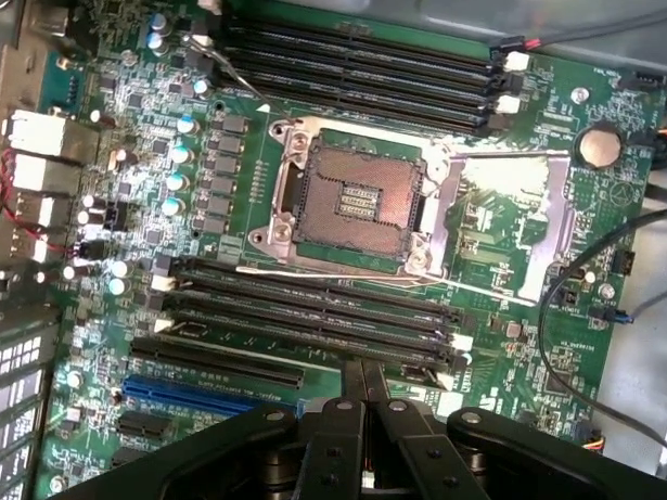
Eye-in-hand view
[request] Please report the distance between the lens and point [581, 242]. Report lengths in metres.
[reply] Point [581, 242] sits about 0.219 metres away.
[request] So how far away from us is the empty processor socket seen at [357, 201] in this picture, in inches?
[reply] Close to 8.6 inches.
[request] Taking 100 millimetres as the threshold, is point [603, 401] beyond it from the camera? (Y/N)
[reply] Y
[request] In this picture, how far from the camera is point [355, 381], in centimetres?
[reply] Depth: 13.4 centimetres.
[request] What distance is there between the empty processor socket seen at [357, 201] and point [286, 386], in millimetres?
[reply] Around 101 millimetres.
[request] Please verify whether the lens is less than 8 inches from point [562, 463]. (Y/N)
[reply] Y
